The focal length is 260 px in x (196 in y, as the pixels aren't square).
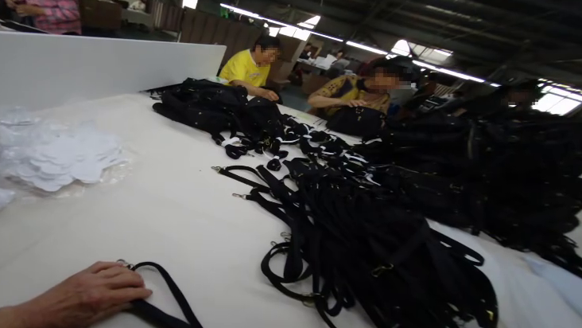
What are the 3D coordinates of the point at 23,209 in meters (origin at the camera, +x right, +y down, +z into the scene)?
(-0.495, 0.114, 0.374)

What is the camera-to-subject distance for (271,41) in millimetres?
1731

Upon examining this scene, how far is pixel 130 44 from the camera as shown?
0.72 metres

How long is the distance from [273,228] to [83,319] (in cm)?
41.5

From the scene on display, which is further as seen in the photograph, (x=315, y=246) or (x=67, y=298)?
(x=315, y=246)

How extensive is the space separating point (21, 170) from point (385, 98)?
6.120 feet

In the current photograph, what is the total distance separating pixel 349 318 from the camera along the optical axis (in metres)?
0.49

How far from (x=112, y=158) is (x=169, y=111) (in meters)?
0.45

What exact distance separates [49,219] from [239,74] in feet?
5.50

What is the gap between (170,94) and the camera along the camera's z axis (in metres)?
0.96

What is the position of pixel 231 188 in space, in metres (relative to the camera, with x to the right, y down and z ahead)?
(-0.172, 0.094, 0.703)

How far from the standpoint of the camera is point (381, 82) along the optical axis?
1.66 metres

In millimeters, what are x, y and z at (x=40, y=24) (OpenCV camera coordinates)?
(-1851, -1401, 1497)

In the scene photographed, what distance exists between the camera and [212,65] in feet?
4.86

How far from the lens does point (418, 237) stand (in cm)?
59.8

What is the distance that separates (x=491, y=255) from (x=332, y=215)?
1.869 feet

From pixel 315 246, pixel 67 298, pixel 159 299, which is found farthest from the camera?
pixel 315 246

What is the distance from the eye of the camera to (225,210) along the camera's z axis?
0.61 meters

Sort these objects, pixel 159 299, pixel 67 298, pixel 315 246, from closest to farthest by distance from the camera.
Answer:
pixel 67 298, pixel 159 299, pixel 315 246

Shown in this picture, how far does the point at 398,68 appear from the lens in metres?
1.55

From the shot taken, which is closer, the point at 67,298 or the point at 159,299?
the point at 67,298

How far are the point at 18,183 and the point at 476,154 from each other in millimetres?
1311
